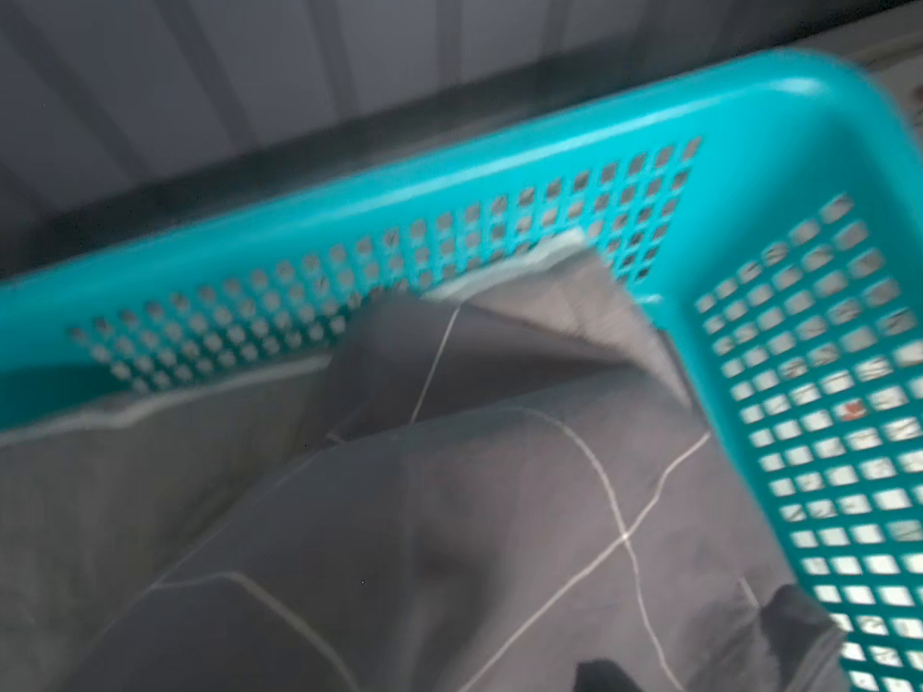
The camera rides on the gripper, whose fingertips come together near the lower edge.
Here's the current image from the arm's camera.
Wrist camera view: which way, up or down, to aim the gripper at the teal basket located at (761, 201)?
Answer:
up
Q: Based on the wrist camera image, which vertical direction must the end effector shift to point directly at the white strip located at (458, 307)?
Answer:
up
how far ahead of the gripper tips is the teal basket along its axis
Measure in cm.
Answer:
15.3 cm
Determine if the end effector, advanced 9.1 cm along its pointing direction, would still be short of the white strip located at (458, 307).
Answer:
yes
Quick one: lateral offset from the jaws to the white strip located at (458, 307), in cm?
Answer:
right: 2.3 cm
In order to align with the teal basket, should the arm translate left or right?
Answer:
right
